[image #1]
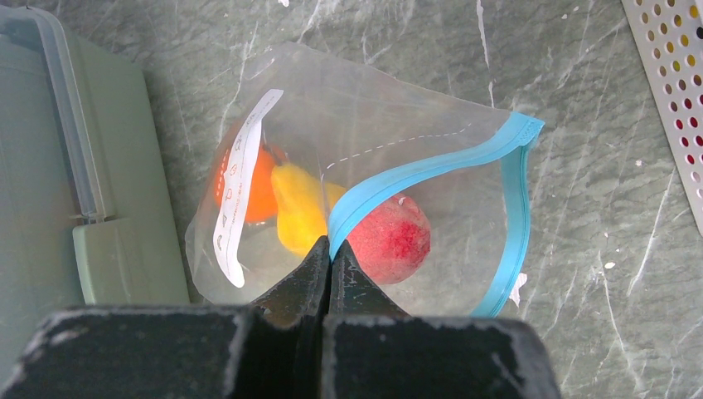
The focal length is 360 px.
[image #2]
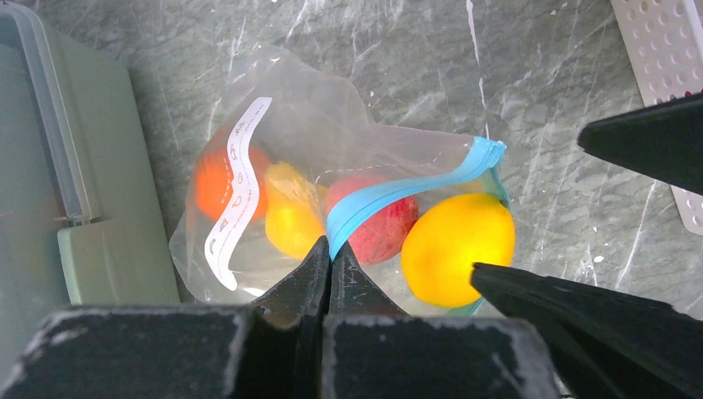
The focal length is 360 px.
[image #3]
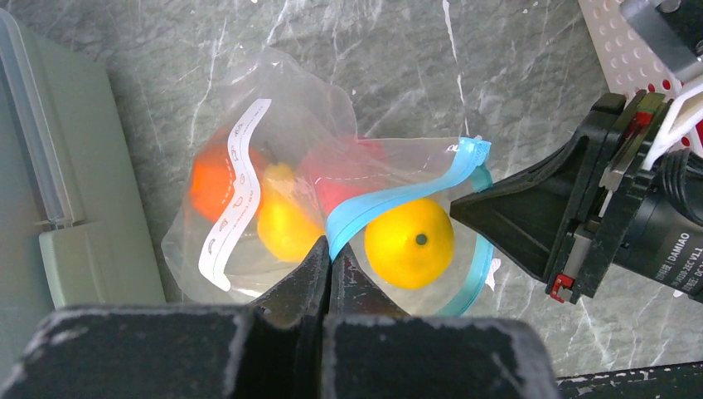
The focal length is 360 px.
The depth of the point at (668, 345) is 35 centimetres.
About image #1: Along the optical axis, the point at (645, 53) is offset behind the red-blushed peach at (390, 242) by 7 centimetres.
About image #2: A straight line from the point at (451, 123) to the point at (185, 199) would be 28 centimetres long.
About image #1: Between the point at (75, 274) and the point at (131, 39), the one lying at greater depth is the point at (131, 39).
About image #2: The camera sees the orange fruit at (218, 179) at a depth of 29 centimetres.
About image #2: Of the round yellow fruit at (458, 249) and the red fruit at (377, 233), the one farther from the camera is the red fruit.
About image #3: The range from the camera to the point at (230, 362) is 3 centimetres.
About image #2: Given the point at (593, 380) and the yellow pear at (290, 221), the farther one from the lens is the yellow pear at (290, 221).
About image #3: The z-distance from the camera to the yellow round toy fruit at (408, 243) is 22 centimetres.
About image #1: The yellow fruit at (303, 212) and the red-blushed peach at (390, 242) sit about 8 centimetres from each other.
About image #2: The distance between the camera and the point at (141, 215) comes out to 34 centimetres.
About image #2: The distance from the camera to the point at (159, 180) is 38 centimetres.
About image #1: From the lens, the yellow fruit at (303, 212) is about 28 centimetres away.
